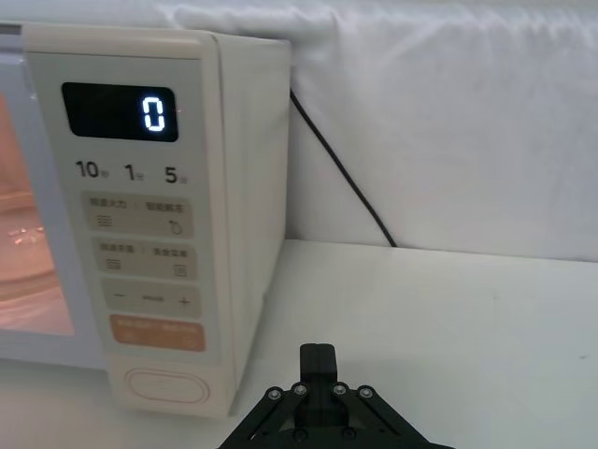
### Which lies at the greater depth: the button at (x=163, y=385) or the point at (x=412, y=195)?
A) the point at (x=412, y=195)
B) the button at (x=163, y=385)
A

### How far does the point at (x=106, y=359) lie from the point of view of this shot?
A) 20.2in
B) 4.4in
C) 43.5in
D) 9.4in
D

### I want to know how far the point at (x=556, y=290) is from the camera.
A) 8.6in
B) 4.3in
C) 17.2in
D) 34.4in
C

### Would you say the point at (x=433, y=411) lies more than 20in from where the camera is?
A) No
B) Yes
A

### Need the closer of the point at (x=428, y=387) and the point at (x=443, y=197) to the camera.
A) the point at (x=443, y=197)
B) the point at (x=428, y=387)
B

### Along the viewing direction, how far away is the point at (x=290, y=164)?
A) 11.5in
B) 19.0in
B

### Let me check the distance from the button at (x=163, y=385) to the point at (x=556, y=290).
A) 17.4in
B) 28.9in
A

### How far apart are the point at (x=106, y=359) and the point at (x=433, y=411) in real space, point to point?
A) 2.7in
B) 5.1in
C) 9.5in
C

